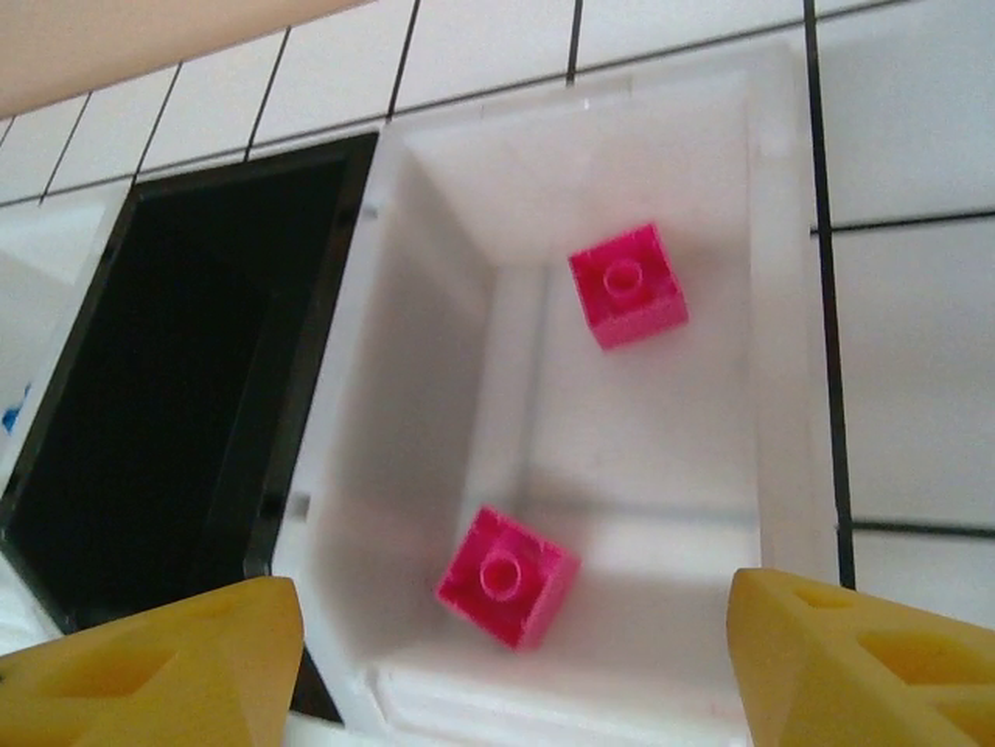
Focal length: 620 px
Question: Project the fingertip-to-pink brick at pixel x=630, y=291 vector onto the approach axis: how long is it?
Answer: The remaining forward travel before the fingers are even with the pink brick at pixel x=630, y=291 is 12.8 cm.

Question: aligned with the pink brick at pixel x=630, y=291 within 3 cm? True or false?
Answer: False.

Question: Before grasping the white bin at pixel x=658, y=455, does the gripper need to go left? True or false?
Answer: False.

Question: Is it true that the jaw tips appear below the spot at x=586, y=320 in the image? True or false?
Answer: True.

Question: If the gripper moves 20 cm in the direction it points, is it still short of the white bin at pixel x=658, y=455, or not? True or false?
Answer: False.

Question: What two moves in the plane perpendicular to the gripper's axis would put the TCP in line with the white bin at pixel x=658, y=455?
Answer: The in-plane displacement from the gripper axis to the white bin at pixel x=658, y=455 amounts to 5.1 cm right and 4.0 cm down.

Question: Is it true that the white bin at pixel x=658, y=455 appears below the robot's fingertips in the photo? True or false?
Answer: False.

